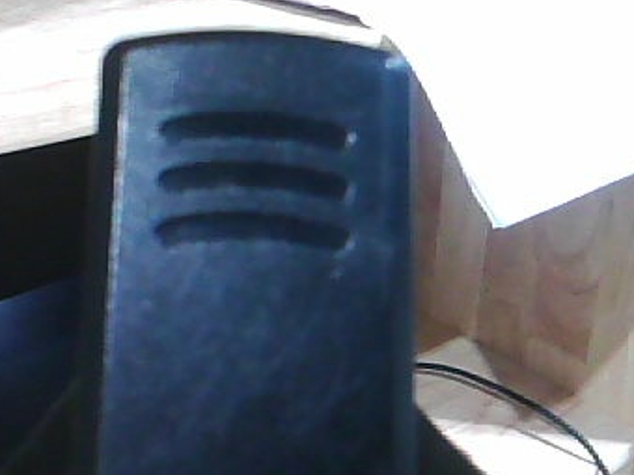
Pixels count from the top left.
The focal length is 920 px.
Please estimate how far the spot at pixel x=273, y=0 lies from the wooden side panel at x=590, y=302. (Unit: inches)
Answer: It's about 15.2 inches.
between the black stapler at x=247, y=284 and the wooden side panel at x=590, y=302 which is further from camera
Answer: The wooden side panel is farther.
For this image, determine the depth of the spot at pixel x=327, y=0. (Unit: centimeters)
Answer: I'd estimate 42.7 centimeters.
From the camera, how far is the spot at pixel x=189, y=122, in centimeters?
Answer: Roughly 9.0 centimeters.
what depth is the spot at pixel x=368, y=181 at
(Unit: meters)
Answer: Somewhere near 0.093 meters.
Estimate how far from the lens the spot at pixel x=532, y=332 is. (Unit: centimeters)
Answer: Close to 76.9 centimeters.
